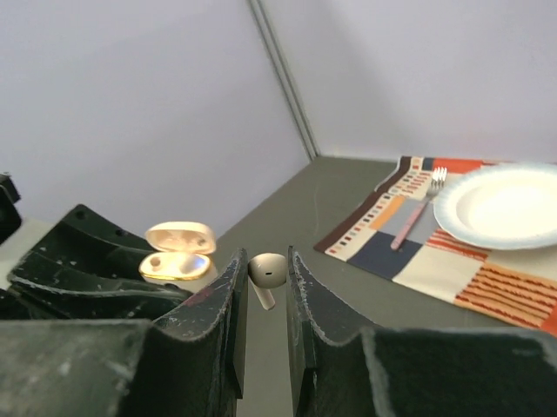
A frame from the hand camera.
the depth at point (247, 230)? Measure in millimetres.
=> 794 mm
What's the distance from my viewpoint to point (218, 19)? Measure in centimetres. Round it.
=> 77 cm
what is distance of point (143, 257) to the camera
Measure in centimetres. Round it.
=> 25 cm
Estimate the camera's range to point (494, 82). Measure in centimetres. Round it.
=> 57 cm
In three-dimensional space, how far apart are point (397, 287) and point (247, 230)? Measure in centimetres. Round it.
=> 39 cm
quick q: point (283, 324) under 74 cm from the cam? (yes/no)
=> yes
